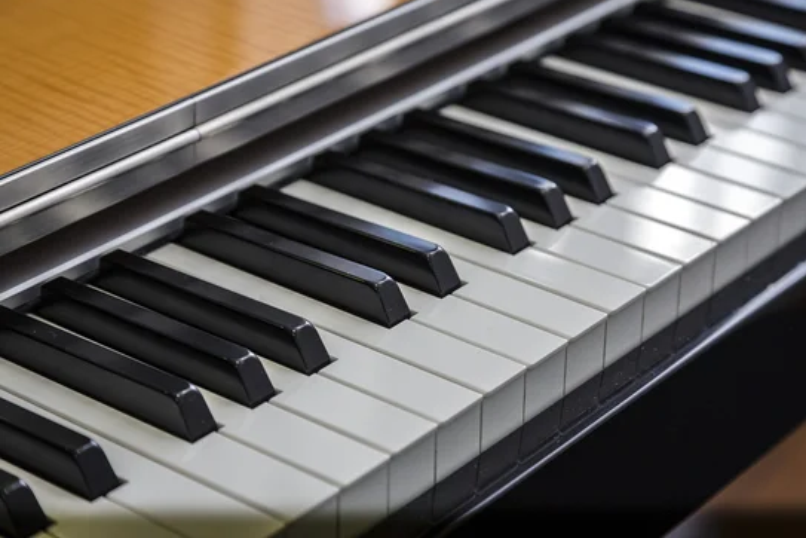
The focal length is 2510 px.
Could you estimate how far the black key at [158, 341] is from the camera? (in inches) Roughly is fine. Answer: 32 in.
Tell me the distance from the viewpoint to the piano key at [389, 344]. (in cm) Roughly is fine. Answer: 84 cm.
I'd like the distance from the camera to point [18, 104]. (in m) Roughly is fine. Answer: 0.88 m.
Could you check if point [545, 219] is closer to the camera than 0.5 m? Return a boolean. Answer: False
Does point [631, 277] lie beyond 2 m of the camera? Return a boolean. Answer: False
